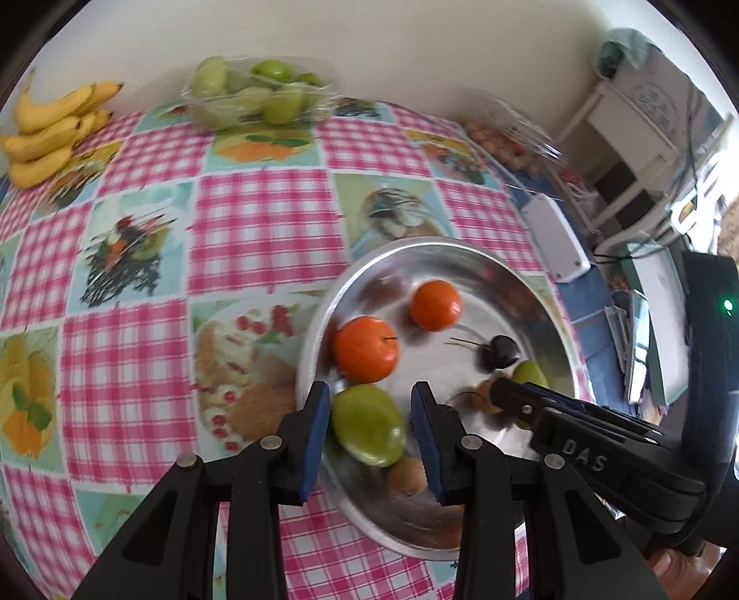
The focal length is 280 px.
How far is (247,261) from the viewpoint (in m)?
0.19

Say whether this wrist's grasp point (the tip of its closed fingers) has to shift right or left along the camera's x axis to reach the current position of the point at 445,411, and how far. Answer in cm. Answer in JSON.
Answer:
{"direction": "right", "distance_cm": 2.8}

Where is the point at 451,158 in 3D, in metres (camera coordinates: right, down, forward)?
(0.113, -0.217, 0.331)

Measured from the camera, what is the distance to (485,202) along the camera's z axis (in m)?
0.31

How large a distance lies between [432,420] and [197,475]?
78 mm

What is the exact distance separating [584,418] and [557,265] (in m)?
0.28

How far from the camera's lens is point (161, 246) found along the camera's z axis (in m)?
0.17

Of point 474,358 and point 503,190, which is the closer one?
point 474,358

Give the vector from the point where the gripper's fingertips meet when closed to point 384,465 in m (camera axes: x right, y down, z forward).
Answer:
(0.010, 0.052, 0.019)

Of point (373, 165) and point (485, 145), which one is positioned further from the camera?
point (485, 145)

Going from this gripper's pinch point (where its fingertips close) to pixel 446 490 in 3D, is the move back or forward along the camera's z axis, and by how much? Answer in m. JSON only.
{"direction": "back", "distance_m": 0.067}

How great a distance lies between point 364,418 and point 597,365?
32.5 centimetres

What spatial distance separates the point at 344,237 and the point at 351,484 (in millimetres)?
182

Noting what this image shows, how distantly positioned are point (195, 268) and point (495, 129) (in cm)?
53.5

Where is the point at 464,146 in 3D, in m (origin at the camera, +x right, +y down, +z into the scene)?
(0.152, -0.269, 0.370)

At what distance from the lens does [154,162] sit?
19.7cm

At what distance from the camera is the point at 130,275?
0.520ft

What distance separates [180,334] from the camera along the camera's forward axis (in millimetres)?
159

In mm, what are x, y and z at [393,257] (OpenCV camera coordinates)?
(18, -42, 196)

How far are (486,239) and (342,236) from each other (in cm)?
16.1

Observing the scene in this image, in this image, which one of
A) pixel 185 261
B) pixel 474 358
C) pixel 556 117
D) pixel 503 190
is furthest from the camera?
pixel 556 117

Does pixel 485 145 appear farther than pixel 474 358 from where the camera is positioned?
Yes

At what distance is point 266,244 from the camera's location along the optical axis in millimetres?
203

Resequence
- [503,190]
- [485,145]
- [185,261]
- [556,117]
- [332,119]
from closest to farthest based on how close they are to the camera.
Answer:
[185,261] < [332,119] < [503,190] < [485,145] < [556,117]

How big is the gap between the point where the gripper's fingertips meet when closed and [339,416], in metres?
0.03

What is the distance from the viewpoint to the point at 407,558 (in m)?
0.14

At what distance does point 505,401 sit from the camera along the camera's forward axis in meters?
0.15
